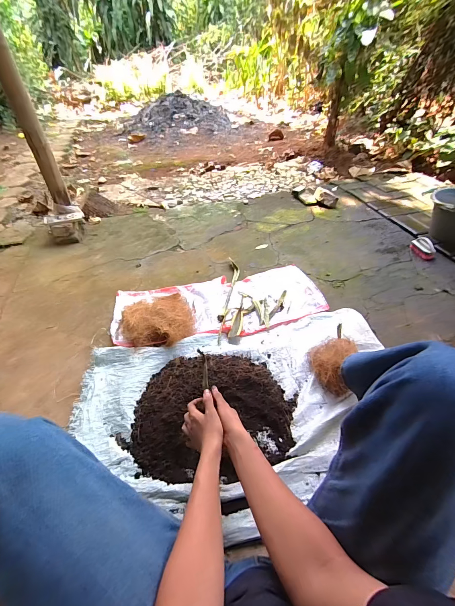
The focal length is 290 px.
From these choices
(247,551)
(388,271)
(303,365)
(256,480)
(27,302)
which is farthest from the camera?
(388,271)

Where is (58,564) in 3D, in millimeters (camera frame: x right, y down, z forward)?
(-169, 261, 290)

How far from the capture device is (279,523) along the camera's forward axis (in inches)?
15.92

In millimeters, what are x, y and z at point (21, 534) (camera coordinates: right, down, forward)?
(-201, 227, 285)

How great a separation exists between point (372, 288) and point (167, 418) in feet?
3.163

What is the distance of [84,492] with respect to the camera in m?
0.329

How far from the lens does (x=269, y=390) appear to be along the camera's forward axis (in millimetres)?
813

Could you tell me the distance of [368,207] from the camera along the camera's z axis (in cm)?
185.8

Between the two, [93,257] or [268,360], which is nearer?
[268,360]

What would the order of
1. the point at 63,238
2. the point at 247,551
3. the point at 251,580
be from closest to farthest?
the point at 251,580
the point at 247,551
the point at 63,238

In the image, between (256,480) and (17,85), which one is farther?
(17,85)

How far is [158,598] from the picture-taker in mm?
330

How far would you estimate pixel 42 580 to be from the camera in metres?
0.285

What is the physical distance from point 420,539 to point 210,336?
0.735 metres

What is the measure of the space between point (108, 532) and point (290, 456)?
1.544 ft

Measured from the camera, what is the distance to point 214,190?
2167 mm

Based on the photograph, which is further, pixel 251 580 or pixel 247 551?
pixel 247 551

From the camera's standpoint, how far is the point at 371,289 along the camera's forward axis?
3.988 ft

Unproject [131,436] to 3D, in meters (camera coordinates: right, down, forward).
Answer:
(-0.242, 0.337, 0.735)

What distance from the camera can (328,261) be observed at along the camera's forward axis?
1.380 m

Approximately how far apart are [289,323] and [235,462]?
1.963ft

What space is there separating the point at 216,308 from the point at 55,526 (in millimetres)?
843

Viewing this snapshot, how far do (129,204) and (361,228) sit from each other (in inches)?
59.92
